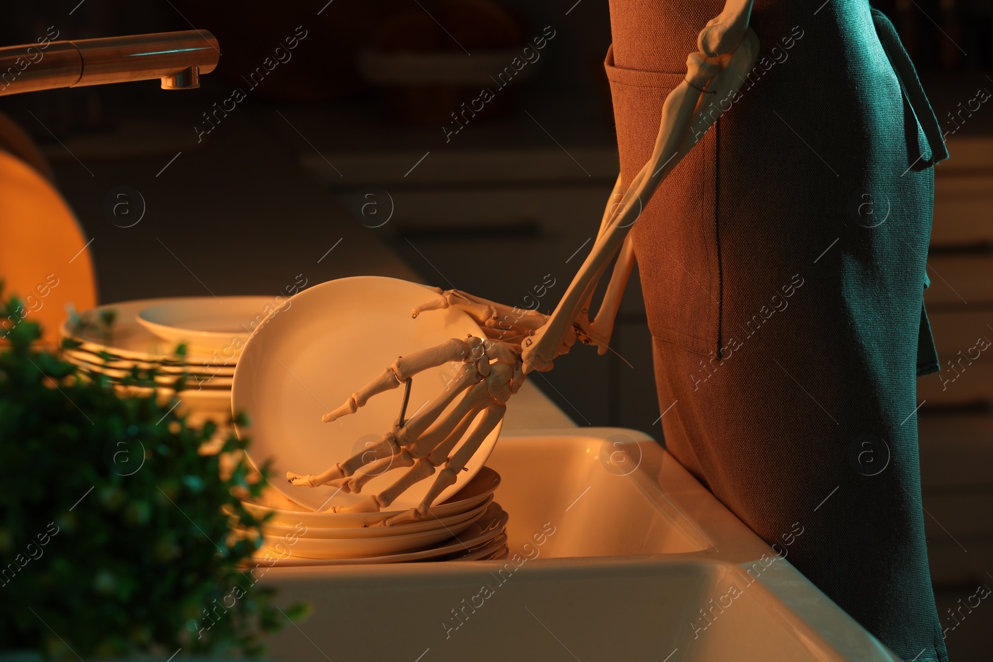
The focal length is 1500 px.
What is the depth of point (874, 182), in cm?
106.0
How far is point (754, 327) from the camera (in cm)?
108.2
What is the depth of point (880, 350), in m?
1.085
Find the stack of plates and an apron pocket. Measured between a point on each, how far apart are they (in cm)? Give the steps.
Stack of plates: pixel (383, 539), depth: about 110.2 cm
Apron pocket: pixel (670, 215), depth: about 111.5 cm
Gap across the image: about 32.0 cm
Depth gap = 111.5 - 110.2 = 1.3 cm
Total distance = sqrt(gap across the image^2 + depth gap^2) = sqrt(32.0^2 + 1.3^2) = 32.0 cm
